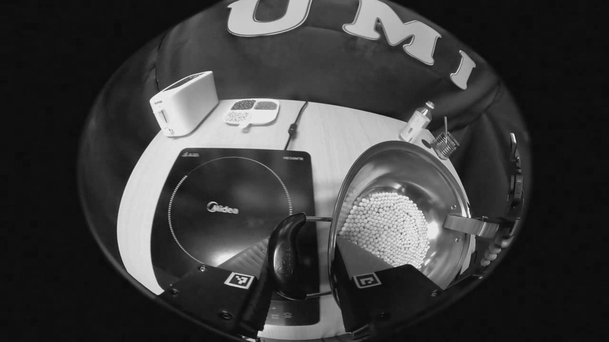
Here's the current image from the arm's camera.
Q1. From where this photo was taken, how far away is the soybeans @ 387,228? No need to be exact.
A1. Looks like 17 cm.

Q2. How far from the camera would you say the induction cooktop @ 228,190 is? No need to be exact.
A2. It's about 21 cm away.

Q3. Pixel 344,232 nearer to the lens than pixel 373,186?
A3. Yep

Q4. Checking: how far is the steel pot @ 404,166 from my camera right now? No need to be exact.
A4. Around 18 cm.

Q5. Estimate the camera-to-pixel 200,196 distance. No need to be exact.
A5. Roughly 19 cm from the viewpoint.

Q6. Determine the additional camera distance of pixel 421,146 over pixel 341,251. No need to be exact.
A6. Approximately 33 cm.

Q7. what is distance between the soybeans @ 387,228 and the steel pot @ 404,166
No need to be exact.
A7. Roughly 10 cm in a straight line.

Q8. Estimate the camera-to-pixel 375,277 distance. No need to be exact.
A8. It's roughly 6 cm from the lens.

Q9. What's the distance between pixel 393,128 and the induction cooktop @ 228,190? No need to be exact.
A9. It comes to 54 cm.

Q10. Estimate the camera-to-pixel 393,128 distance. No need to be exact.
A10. Roughly 46 cm.

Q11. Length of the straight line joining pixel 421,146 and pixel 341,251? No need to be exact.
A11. About 54 cm.

